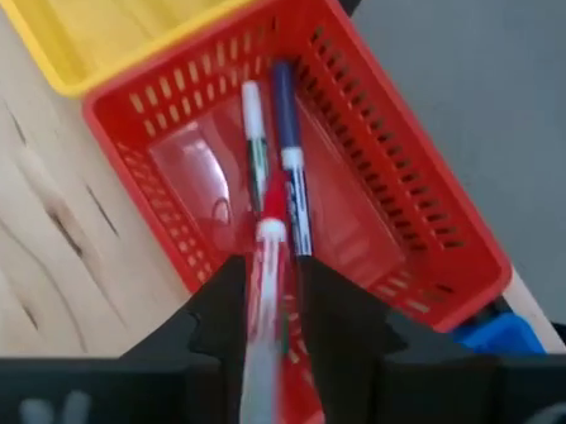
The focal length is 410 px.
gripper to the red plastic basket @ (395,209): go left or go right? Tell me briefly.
Horizontally, the red plastic basket @ (395,209) is offset from the gripper to the right.
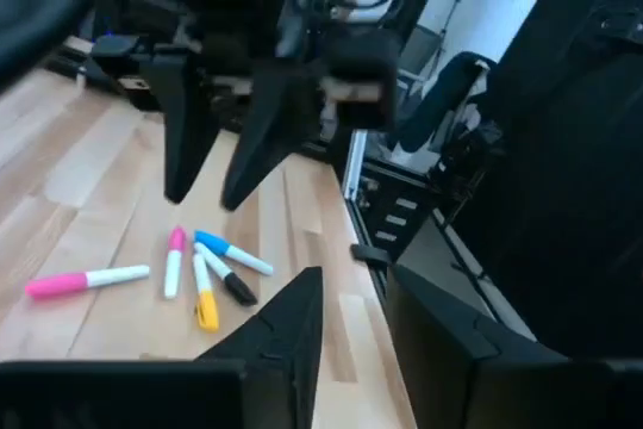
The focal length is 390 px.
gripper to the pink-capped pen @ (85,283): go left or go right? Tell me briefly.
Horizontally, the pink-capped pen @ (85,283) is offset from the gripper to the left.
